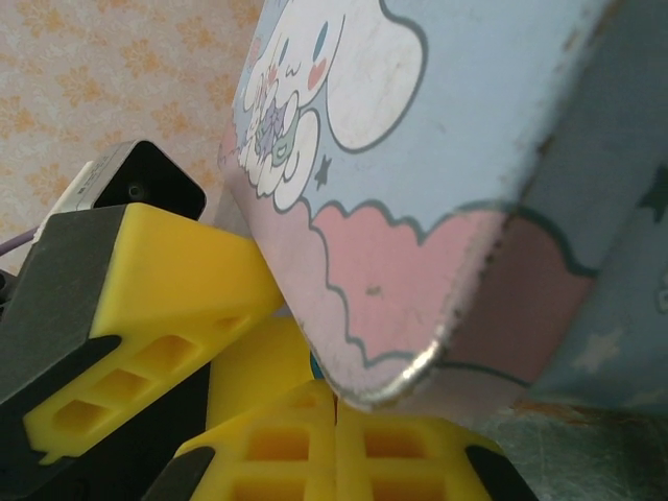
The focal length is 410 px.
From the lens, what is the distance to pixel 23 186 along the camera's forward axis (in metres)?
0.548

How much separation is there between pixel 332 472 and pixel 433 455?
16mm

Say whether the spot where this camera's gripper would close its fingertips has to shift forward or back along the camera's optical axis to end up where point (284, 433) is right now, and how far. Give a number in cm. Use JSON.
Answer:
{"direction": "back", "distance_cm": 2.2}

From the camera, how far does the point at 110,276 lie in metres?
0.081

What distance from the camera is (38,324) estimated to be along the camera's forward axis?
0.266 feet

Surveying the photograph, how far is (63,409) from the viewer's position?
8.4 cm

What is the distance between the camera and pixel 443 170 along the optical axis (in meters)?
0.042

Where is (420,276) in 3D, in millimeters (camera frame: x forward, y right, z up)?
(42, 8, -3)

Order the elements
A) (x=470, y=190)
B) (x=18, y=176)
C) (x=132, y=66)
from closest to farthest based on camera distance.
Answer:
(x=470, y=190), (x=18, y=176), (x=132, y=66)

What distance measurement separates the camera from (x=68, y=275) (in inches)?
3.42

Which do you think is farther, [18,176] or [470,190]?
[18,176]

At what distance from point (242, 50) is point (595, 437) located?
717 millimetres

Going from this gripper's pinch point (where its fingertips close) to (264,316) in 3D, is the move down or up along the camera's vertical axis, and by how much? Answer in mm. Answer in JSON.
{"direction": "up", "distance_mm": 20}

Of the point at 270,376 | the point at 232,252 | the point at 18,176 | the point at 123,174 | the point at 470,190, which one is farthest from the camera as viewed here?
the point at 18,176

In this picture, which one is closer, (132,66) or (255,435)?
(255,435)

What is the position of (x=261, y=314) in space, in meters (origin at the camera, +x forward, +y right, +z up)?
(0.090, -0.017, -0.015)

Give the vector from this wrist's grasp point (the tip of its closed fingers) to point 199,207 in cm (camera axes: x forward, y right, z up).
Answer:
(10.0, -6.6, 5.4)

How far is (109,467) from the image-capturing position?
0.117 meters

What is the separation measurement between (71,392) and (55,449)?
0.018 metres

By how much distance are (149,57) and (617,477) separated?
707 mm

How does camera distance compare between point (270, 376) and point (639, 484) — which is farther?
point (270, 376)

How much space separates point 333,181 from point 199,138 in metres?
0.641

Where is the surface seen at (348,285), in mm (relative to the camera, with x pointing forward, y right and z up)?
(54, 1, -5)

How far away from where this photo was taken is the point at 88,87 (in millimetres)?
575

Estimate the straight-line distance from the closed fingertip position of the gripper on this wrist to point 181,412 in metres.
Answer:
0.077

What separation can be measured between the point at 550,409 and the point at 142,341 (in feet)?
0.314

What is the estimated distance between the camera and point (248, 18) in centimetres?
66.9
